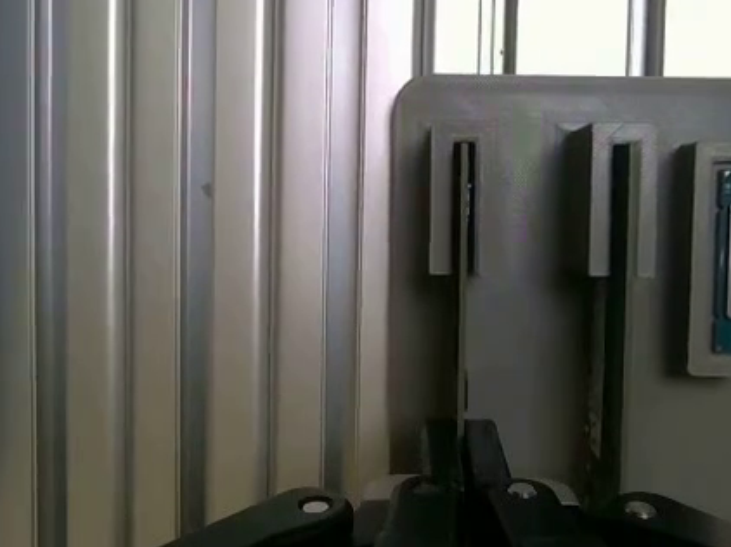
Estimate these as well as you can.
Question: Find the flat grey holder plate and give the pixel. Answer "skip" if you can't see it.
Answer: [523, 345]

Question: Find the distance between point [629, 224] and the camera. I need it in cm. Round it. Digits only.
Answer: 15

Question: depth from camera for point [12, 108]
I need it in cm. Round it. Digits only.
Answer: 19

